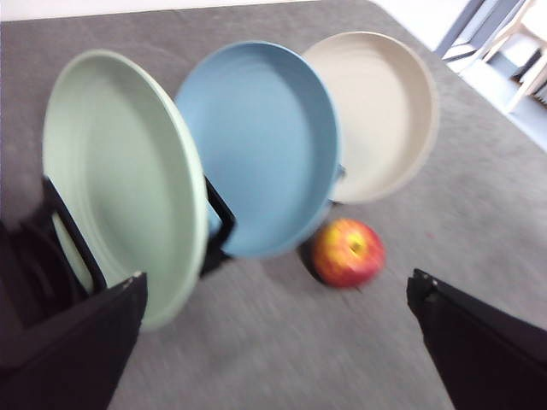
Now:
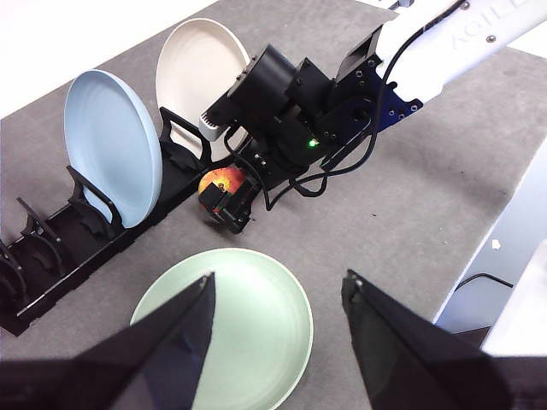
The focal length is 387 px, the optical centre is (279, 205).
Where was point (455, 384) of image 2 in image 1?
on the gripper
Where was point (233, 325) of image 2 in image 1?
out of view
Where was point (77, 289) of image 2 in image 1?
hidden
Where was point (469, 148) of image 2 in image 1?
out of view
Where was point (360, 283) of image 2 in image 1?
on the gripper
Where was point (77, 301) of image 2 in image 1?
hidden
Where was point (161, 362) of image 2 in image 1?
on the gripper
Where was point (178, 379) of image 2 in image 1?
on the gripper
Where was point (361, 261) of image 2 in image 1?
hidden
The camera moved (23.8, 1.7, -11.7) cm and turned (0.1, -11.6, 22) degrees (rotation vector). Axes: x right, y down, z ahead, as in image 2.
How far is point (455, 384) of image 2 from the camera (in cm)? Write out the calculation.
In image 1: it moves with the camera, so can't triangulate
Depth ~ 6.5 cm
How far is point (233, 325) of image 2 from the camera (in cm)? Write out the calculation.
In image 1: out of view, so can't triangulate
Depth ~ 44.0 cm
